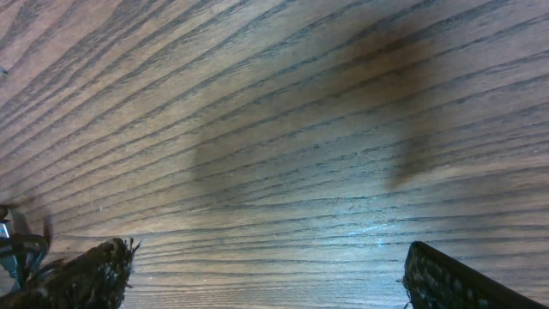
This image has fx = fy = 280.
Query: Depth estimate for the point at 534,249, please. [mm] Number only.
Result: 111
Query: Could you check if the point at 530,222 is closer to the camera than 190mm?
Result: Yes.
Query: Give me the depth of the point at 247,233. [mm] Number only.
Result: 146
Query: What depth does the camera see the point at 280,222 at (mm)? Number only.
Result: 138
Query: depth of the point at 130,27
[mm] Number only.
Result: 117
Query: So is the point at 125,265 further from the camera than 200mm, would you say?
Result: No.
